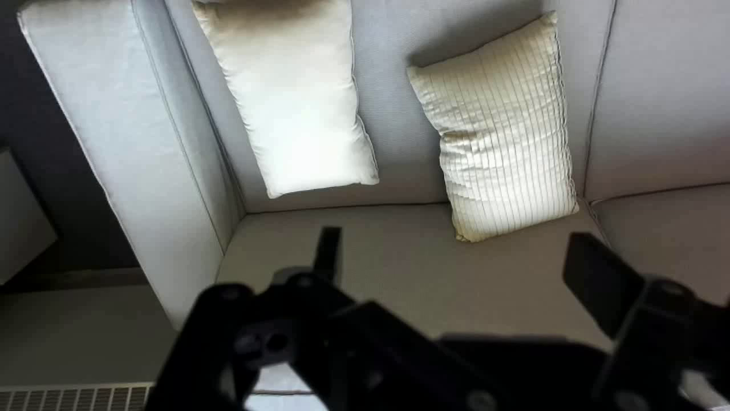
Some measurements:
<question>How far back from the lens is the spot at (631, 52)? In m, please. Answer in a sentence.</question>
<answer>The spot at (631, 52) lies at roughly 0.830 metres from the camera.</answer>
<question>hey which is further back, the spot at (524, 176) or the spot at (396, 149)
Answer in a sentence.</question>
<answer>Between the spot at (524, 176) and the spot at (396, 149), the object deeper in the scene is the spot at (396, 149).</answer>
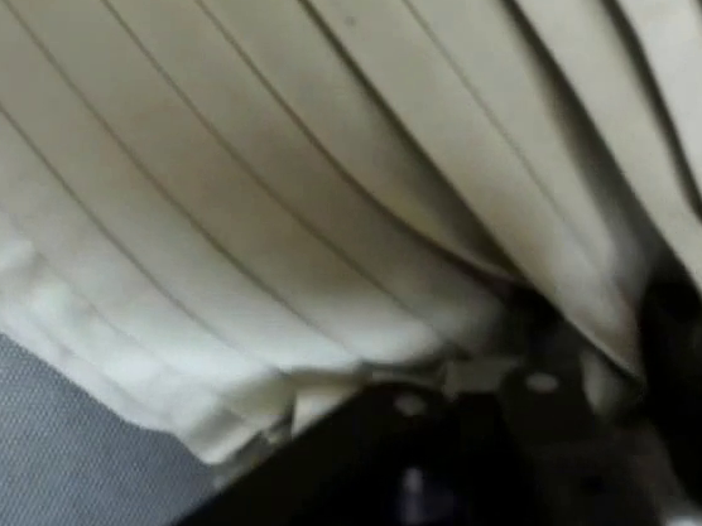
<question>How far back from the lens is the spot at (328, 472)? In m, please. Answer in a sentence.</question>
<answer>The spot at (328, 472) lies at roughly 0.106 metres from the camera.</answer>
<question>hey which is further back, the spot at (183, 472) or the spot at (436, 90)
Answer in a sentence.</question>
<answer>Between the spot at (183, 472) and the spot at (436, 90), the object deeper in the scene is the spot at (183, 472).</answer>
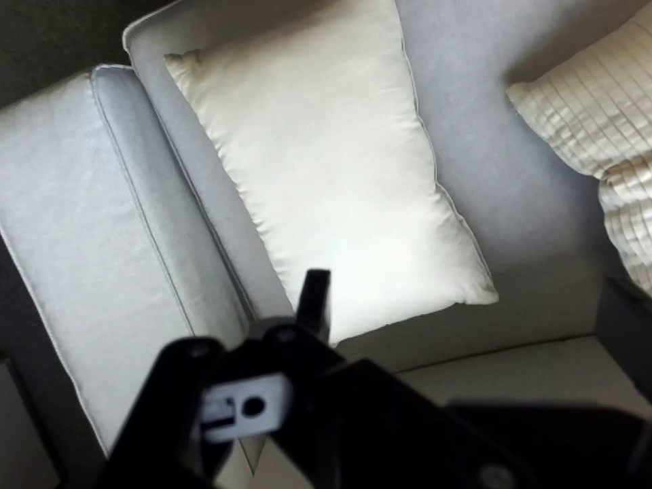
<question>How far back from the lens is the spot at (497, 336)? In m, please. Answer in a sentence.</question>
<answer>The spot at (497, 336) lies at roughly 0.696 metres from the camera.</answer>
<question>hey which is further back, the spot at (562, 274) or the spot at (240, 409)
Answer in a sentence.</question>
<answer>Between the spot at (562, 274) and the spot at (240, 409), the object deeper in the scene is the spot at (562, 274).</answer>
